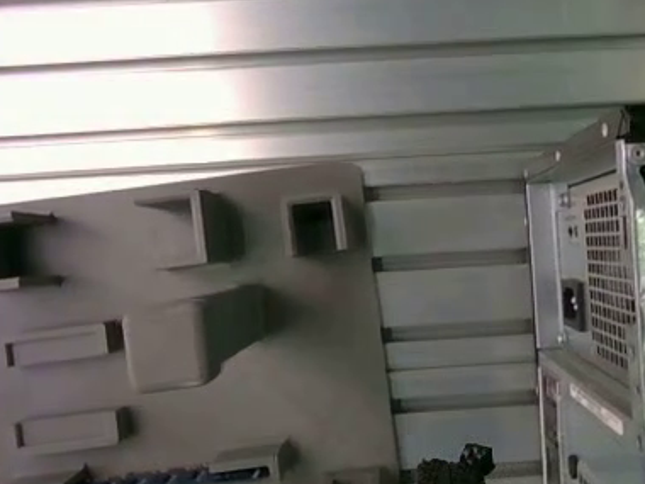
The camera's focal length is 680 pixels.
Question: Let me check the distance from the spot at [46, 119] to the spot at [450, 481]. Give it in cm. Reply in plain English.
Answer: I'd say 33.0 cm.

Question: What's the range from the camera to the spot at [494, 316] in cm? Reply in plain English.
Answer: Roughly 37.0 cm from the viewpoint.

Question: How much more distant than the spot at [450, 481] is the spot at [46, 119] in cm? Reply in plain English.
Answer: Depth difference is 24.4 cm.

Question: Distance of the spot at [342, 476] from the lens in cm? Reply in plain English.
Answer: About 36.9 cm.

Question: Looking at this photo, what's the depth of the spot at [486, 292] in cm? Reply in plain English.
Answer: About 37.1 cm.

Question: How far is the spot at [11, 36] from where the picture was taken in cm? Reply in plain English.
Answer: Roughly 40.1 cm.

